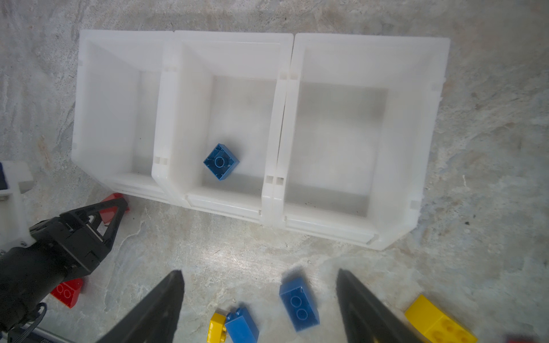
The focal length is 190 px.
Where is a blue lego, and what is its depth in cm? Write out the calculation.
Position in the image: (294, 293)
Endpoints: (287, 310), (312, 298)
Size in the image = sqrt((312 - 287)**2 + (310 - 298)**2) = 28 px
Physical size ~ 3.5 cm
Depth = focal length * physical size / size in the image = 190 * 3.5 / 28 = 23.8 cm
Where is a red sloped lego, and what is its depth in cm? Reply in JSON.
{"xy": [65, 292], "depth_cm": 31.3}
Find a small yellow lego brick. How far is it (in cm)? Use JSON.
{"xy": [441, 330], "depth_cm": 20.5}
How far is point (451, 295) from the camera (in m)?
0.220
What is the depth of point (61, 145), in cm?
33.2
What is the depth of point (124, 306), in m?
0.315
